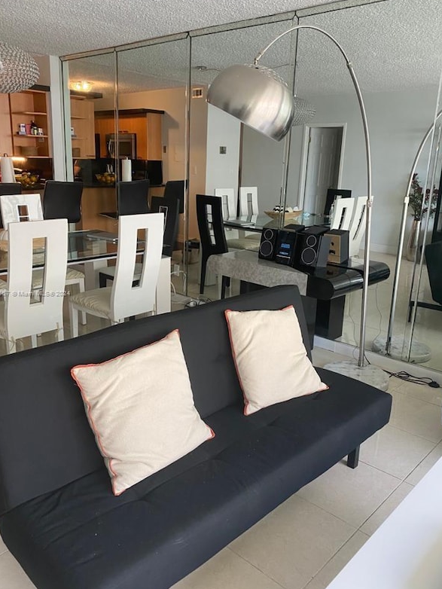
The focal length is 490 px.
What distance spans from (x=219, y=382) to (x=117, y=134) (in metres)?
4.21

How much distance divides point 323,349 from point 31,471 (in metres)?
2.68

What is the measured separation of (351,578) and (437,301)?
2.56 metres

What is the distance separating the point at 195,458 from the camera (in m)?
1.76

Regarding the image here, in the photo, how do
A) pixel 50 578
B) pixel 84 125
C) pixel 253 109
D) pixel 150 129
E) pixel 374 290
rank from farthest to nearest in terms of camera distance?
pixel 84 125 → pixel 150 129 → pixel 374 290 → pixel 253 109 → pixel 50 578

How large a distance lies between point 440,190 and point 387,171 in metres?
0.37

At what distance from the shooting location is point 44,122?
6492mm

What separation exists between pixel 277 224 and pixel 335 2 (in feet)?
5.29

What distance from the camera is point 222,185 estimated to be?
4.56m

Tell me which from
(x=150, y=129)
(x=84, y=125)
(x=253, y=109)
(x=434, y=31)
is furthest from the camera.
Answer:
(x=84, y=125)

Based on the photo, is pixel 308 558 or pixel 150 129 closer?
pixel 308 558

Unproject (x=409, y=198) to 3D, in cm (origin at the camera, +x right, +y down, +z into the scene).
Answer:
(127, -65, 333)

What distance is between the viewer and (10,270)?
2729 millimetres

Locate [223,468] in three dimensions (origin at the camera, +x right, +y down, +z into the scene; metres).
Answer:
(0.01, 0.60, 1.69)

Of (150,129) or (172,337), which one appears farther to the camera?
(150,129)

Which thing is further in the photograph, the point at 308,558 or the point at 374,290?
the point at 374,290

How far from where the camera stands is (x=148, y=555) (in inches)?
51.8

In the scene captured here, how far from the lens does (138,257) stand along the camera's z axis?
4.65 metres

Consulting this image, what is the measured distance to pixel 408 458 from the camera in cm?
245

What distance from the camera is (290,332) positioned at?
2.23 meters

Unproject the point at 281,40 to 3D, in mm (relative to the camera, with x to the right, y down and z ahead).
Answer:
(474, -1975, 3838)

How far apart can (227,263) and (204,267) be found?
1063 mm

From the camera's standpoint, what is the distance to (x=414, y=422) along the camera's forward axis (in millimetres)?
2799
